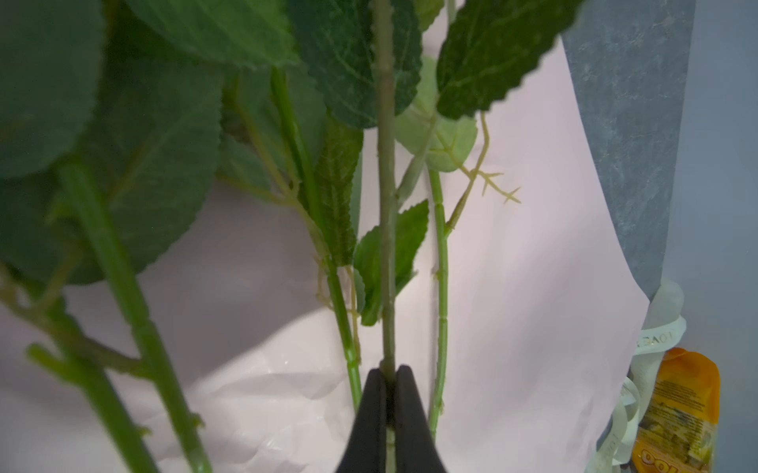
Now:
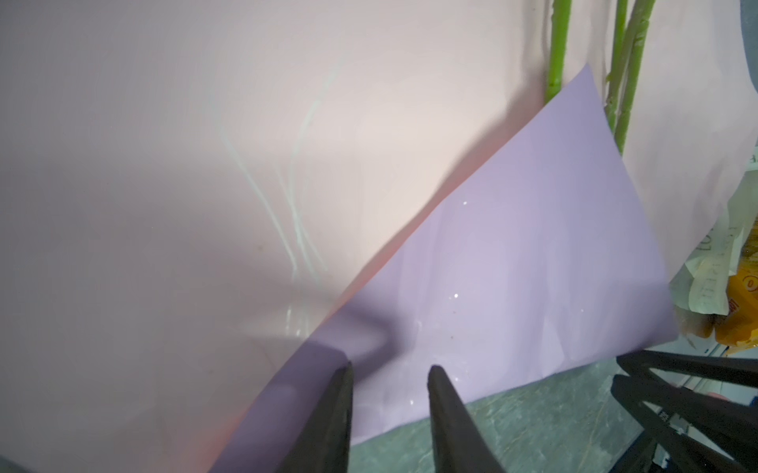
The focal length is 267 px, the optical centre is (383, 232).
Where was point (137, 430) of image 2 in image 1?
out of view
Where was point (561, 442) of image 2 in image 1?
out of view
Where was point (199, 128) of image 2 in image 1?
out of view
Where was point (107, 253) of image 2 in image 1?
out of view
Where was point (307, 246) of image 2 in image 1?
out of view
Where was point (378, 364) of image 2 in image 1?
out of view
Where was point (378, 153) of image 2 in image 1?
out of view
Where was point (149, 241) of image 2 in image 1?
out of view
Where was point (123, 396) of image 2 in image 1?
out of view
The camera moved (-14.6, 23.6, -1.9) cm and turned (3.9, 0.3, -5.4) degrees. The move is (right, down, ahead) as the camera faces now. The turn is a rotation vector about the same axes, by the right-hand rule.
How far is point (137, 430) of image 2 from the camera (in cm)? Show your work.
In image 1: out of view, so can't triangulate
Estimated depth ≈ 7.0 cm
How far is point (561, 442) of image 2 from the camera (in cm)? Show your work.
In image 1: out of view, so can't triangulate
Estimated depth ≈ 19.1 cm
